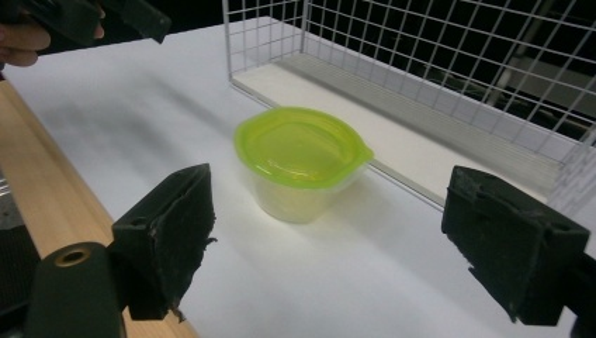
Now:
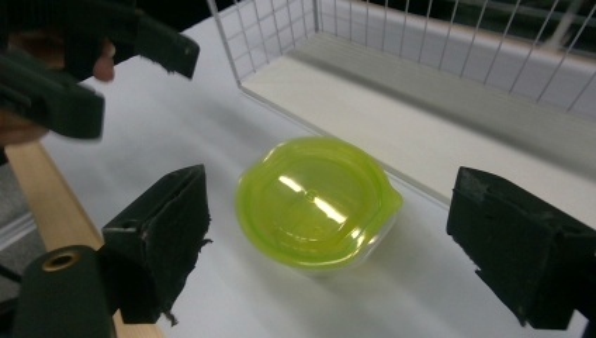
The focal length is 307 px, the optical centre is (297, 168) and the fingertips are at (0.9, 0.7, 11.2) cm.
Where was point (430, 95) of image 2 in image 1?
[392, 109]
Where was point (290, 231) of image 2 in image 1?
[280, 167]
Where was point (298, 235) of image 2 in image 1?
[287, 169]
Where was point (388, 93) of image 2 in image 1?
[359, 103]
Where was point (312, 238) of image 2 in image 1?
[299, 172]
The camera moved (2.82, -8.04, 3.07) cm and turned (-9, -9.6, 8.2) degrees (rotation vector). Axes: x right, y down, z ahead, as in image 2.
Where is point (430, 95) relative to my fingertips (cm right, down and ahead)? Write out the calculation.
Same point in image 1: (392, 109)
Lens distortion: small
Without the rotation = (392, 109) rotated by (9, 9.6, -8.2) degrees = (444, 32)
Shift in y = 32 - 95 = -63 px
Pixels from centre = 32 - 168 = -136 px
Depth = (focal length × move down - pixels from centre × move ahead) / shift = (307 × (-8.04) - (-136) × 3.07) / (-63) = (-2468.28 - (-417.52)) / (-63) = -2050.76 / (-63) = 32.6 cm
Right of the camera = (x - centre x) × depth / focal length = (430 - 297) × 32.6 / 307 = 14.1 cm
Down from the camera = (y - centre y) × depth / focal length = (95 - 168) × 32.6 / 307 = -7.8 cm
Offset = (right, down, depth) - fingertips = (14.1, -7.8, 32.6) - (0.9, 0.7, 11.2) = (13.2, -8.5, 21.4) cm
Between the fingers? no
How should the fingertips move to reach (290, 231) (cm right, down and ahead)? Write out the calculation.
Same point in image 1: (280, 167)
Lens distortion: small
Without the rotation = (280, 167) rotated by (9, 9.6, -8.2) degrees = (328, 117)
Shift in y = 117 - 231 = -114 px
Pixels from centre = 117 - 168 = -51 px
Depth = (focal length × move down - pixels from centre × move ahead) / shift = (307 × (-8.04) - (-51) × 3.07) / (-114) = (-2468.28 - (-156.57)) / (-114) = -2311.71 / (-114) = 20.3 cm
Right of the camera = (x - centre x) × depth / focal length = (290 - 297) × 20.3 / 307 = -0.5 cm
Down from the camera = (y - centre y) × depth / focal length = (231 - 168) × 20.3 / 307 = 4.2 cm
Offset = (right, down, depth) - fingertips = (-0.5, 4.2, 20.3) - (0.9, 0.7, 11.2) = (-1.4, 3.5, 9.1) cm
Between the fingers? no
